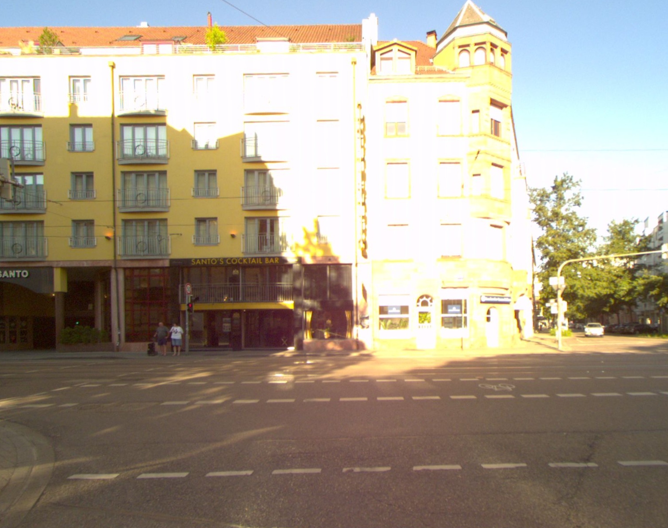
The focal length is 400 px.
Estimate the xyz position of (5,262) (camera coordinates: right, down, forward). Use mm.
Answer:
(-18402, 135, 25107)

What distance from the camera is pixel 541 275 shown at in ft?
162

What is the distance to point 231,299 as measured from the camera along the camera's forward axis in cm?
2343

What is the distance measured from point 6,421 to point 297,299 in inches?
642

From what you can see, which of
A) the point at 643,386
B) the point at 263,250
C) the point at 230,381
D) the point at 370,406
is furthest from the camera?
the point at 263,250

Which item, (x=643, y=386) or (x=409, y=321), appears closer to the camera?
(x=643, y=386)

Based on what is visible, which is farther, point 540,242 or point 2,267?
point 540,242

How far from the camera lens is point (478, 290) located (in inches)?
882

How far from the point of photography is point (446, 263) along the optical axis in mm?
22762

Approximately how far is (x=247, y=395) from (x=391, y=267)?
50.1 ft

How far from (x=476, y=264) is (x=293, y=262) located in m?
10.4

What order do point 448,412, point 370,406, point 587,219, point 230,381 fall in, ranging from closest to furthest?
1. point 448,412
2. point 370,406
3. point 230,381
4. point 587,219

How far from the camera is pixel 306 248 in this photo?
23527 millimetres

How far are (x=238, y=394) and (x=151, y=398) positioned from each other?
1.87 meters

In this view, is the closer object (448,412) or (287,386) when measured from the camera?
(448,412)

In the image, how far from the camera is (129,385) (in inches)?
441

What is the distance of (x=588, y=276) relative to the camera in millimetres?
51133

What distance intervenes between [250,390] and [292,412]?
2.67 meters

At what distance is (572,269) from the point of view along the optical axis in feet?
161

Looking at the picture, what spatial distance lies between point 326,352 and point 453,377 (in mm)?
11141

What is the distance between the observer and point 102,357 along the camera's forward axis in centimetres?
2143

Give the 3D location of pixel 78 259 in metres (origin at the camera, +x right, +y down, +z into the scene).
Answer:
(-14.27, -0.03, 24.72)

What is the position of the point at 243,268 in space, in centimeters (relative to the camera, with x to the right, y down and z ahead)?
(-503, 36, 2406)
